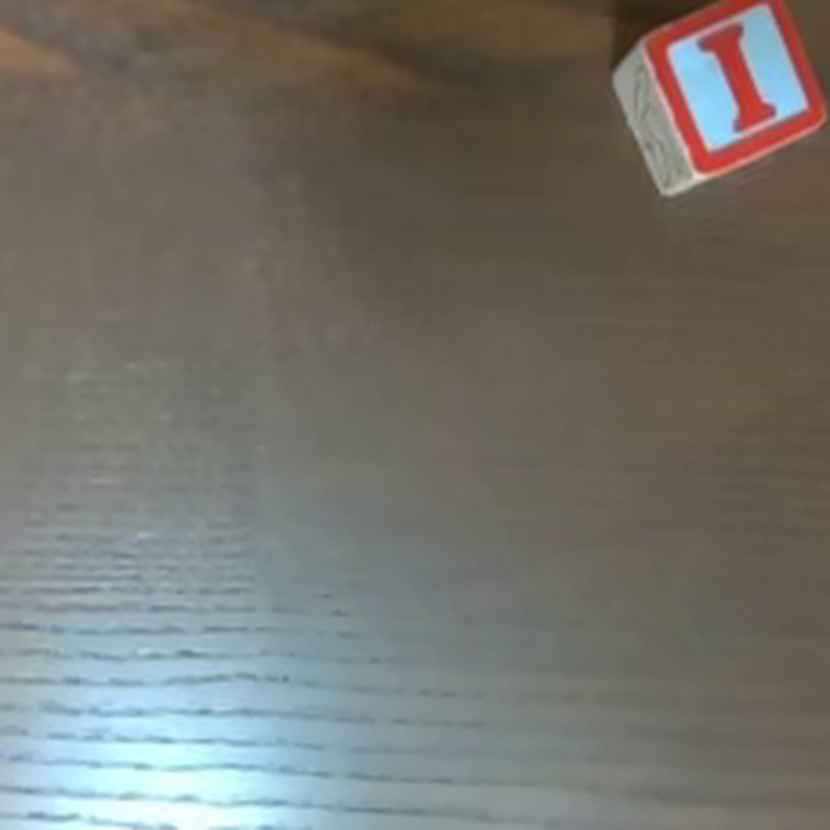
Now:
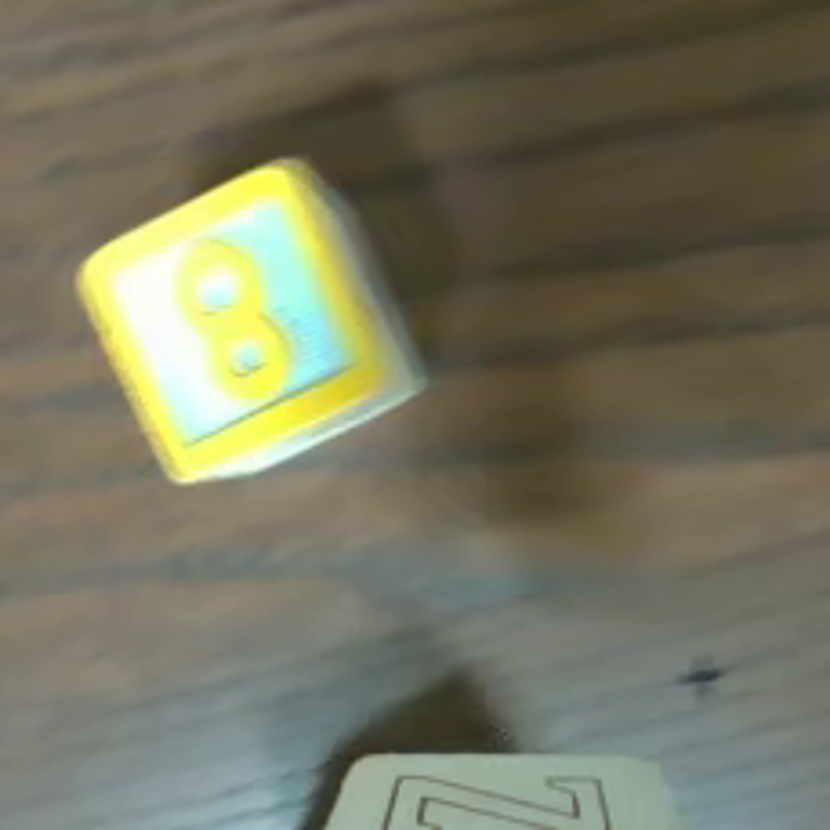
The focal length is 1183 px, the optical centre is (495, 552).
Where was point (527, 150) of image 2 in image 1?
out of view
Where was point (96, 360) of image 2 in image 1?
out of view
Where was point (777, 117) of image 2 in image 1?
out of view
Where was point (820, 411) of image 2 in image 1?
out of view
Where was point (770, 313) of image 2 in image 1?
out of view
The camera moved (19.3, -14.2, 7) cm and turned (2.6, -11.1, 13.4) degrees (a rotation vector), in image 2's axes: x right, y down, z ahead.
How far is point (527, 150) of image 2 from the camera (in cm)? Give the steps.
In image 1: out of view, so can't triangulate
Depth by eye ≈ 16.6 cm
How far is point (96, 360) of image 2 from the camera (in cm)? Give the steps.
In image 1: out of view, so can't triangulate
Depth by eye ≈ 17.3 cm
